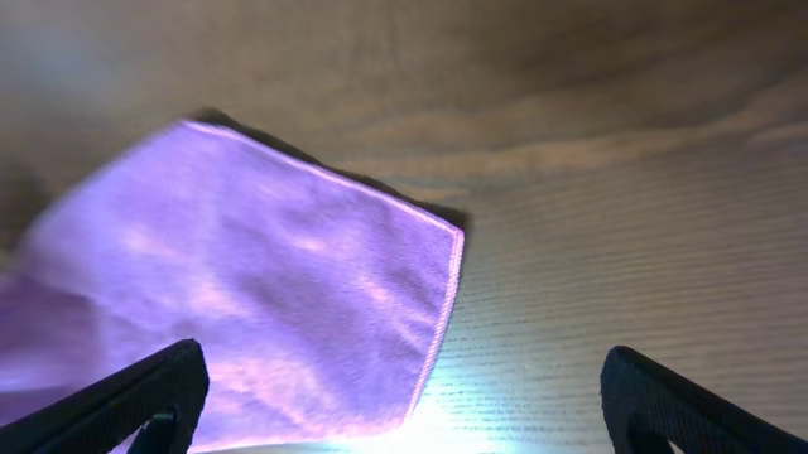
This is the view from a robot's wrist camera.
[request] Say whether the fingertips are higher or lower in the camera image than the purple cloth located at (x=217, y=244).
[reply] lower
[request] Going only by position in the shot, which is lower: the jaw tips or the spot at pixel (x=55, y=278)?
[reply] the jaw tips
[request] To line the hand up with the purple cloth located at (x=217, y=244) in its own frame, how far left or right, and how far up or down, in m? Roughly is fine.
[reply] left: 0.12 m, down: 0.05 m
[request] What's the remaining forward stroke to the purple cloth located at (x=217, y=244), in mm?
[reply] 170 mm
